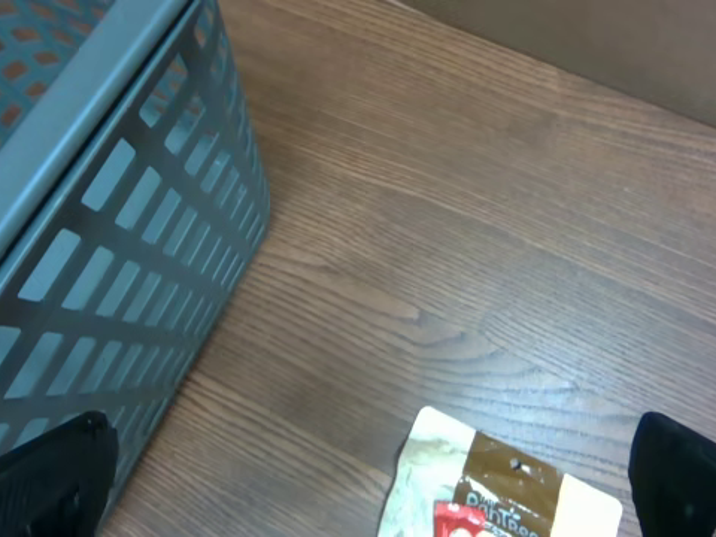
Work out how far the surface at (704, 510) is from the camera's viewpoint. In cm, please. Digits only.
Answer: 7.0
How far is the surface at (704, 510) from the surface at (331, 504), in cm? Digits only.
Answer: 32.4
How far is the surface at (23, 60) from me, looking through this camera, in cm? Digits only.
Answer: 37.8
Need the closer of the surface at (698, 497) and the surface at (130, 334) to the camera.
Answer: surface at (698, 497)
